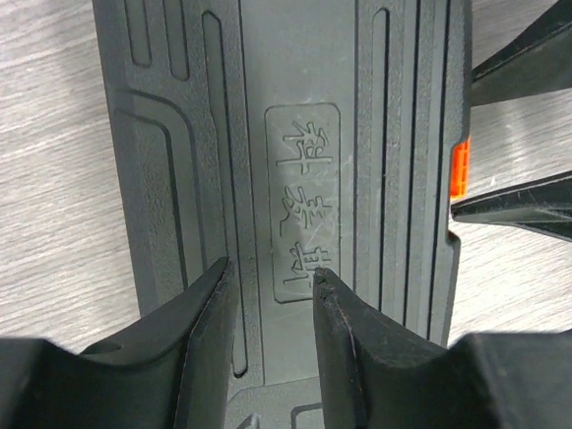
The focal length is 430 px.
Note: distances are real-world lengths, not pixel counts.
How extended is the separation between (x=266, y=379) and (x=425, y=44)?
0.490 feet

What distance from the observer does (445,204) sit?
0.578ft

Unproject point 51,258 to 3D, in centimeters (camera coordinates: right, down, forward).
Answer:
(-12.0, 2.2, 21.4)

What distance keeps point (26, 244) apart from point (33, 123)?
0.06 meters

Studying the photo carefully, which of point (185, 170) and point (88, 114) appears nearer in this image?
point (185, 170)

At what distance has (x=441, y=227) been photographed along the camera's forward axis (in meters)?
0.18

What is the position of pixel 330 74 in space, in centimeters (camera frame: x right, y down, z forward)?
(1.6, -5.0, 15.4)

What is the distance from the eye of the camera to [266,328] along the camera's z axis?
17.6cm

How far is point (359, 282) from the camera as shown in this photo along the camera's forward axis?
180mm

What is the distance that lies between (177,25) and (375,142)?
0.269 ft

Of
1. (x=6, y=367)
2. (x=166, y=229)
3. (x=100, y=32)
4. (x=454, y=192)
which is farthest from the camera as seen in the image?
(x=454, y=192)

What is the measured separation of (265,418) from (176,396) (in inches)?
5.53

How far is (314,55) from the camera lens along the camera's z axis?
0.15 metres

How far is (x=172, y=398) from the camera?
0.198 ft

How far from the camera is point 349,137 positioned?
16.2cm

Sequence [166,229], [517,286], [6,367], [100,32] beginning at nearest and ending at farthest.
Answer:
1. [6,367]
2. [100,32]
3. [166,229]
4. [517,286]

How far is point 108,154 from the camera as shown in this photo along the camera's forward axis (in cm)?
20.8

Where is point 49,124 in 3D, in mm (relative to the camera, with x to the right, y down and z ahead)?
(-112, -42, 199)

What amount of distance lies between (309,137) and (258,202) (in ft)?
0.10

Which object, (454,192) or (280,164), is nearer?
(280,164)

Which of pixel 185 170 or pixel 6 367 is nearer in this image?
pixel 6 367

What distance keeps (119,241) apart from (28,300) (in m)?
0.06

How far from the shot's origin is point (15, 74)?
0.624 feet
